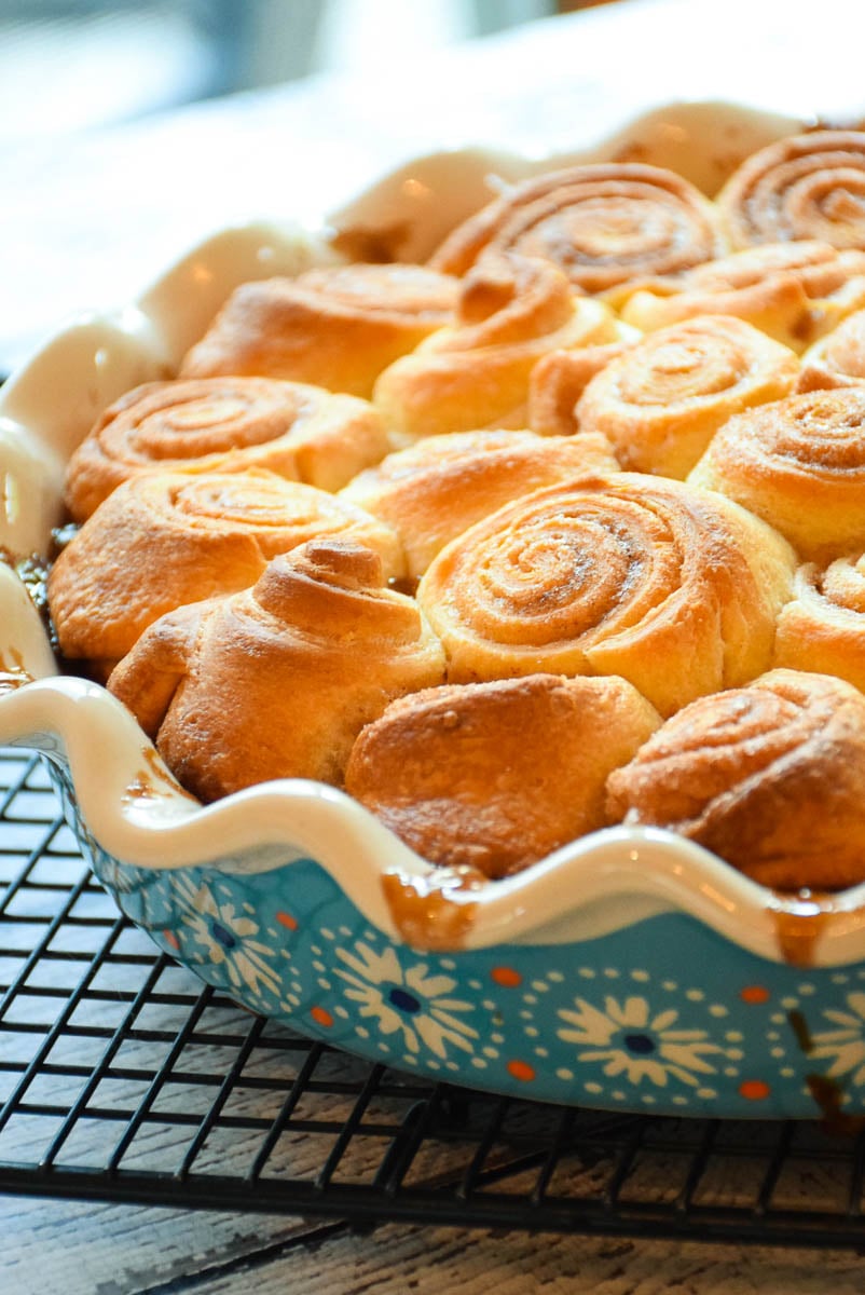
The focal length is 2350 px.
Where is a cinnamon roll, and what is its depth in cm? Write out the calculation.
Position in the image: (612, 589)
Opposite edges: (417, 591), (790, 587)
Apparent span = sqrt((790 - 417)**2 + (591 - 587)**2) = 373 px
Real span ~ 6.3 cm
Distance from the camera = focal length * real span / apparent span = 2350 * 6.3 / 373 = 39.7 cm
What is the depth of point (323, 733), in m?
0.390
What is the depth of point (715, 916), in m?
0.323
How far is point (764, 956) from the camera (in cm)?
32.5
